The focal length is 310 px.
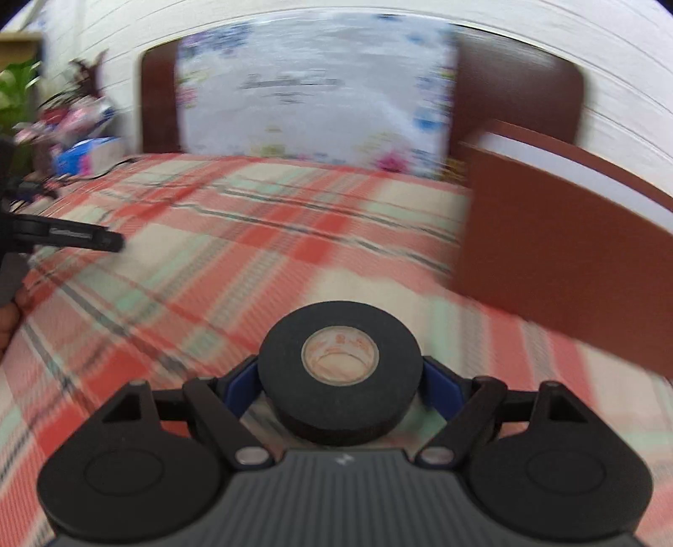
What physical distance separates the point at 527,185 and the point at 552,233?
0.03m

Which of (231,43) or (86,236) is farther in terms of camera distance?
(231,43)

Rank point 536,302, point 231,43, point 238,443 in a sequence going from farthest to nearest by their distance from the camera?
1. point 231,43
2. point 536,302
3. point 238,443

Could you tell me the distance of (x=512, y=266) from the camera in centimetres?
17.3

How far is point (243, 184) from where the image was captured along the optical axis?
339 mm

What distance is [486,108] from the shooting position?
330 mm

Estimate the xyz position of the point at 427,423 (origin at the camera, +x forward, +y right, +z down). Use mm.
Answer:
(123, 35, 56)

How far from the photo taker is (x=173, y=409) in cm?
8.0

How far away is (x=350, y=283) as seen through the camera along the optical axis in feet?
0.68

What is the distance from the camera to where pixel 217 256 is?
0.22m

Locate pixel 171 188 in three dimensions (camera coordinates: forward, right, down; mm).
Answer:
(336, -217, -129)

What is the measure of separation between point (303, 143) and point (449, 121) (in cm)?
21.8

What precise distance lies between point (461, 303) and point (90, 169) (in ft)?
2.05

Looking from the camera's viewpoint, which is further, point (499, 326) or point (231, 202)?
point (231, 202)

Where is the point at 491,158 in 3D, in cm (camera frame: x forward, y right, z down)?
(14.4, 7.8, -7.1)

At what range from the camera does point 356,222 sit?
0.28 m

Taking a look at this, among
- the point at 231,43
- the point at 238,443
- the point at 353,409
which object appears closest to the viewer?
the point at 238,443

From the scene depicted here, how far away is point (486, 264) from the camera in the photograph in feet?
0.60

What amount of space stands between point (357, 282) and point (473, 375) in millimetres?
97

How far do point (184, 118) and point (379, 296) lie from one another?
534mm

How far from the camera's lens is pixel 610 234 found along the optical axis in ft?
0.40

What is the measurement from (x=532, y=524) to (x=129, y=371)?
17.5cm

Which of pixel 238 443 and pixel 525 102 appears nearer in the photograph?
pixel 238 443
